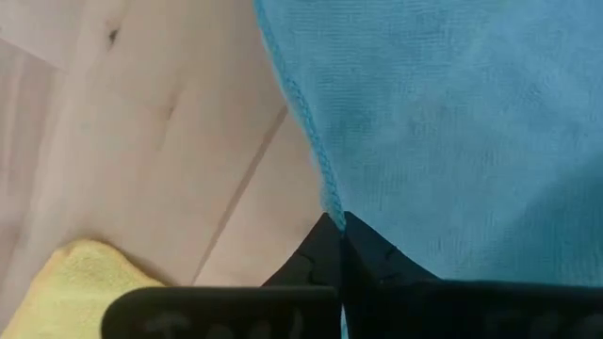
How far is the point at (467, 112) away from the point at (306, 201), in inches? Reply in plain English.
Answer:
Straight-line distance, the point at (467, 112) to the point at (306, 201): 3 in.
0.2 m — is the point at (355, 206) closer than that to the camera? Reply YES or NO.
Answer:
YES
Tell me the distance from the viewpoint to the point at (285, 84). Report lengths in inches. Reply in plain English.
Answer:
Measured from the camera, the point at (285, 84) is 5 in away.
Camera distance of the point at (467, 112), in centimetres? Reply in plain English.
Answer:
The distance between the lens and the point at (467, 112) is 12 cm.
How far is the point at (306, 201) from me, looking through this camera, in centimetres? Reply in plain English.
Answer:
From the lens, the point at (306, 201) is about 14 cm away.
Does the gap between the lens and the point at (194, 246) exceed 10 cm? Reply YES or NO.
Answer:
YES
